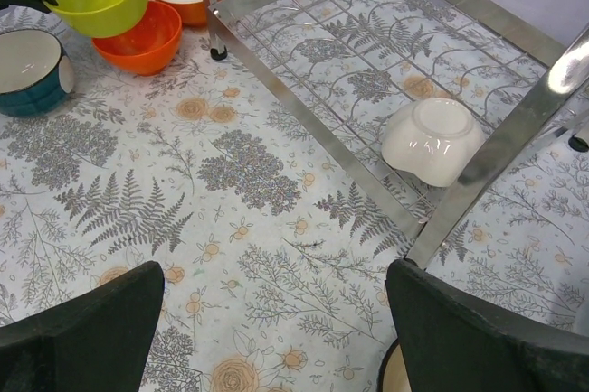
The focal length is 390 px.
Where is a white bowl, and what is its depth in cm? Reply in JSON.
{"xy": [433, 133], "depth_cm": 34.6}
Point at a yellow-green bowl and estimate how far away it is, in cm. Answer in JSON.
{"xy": [103, 18], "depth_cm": 40.0}
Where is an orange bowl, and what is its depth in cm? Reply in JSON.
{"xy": [124, 53], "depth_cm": 49.2}
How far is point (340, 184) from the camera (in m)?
0.428
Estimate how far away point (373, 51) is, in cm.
53.3
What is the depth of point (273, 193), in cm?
42.4
